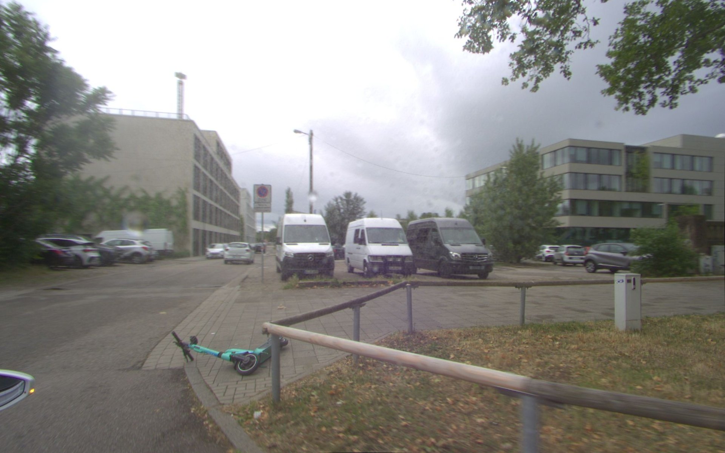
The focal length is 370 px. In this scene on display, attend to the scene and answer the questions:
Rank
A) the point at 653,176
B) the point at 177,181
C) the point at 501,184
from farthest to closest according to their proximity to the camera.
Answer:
1. the point at 653,176
2. the point at 177,181
3. the point at 501,184

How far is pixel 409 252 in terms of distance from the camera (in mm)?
14465

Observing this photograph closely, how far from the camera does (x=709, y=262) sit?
49.0 feet

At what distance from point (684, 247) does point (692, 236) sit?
77.6 inches

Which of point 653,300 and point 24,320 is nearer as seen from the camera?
point 24,320

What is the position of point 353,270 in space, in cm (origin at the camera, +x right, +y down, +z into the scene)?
(-47, 175, 1798)

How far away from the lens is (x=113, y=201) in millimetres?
38719

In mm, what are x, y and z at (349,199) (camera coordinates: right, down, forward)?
(-2052, -5205, 58650)

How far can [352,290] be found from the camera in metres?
11.0

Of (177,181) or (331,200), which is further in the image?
(331,200)

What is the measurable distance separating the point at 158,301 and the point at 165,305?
25.7 inches

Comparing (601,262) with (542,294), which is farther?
(601,262)

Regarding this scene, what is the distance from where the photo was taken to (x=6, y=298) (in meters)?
9.17

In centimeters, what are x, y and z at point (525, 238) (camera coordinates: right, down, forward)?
(1217, 38, 2778)

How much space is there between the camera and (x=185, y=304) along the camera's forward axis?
877 cm

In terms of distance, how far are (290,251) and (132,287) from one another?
5.01 m

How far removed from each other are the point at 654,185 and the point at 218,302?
227 ft

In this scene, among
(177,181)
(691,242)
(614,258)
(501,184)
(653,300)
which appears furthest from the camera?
(177,181)

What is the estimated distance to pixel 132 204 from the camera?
39.1 metres

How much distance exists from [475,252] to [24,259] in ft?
59.3

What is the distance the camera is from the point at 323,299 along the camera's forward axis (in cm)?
936

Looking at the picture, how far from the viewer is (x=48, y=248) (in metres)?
16.0

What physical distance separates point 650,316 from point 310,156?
2014cm
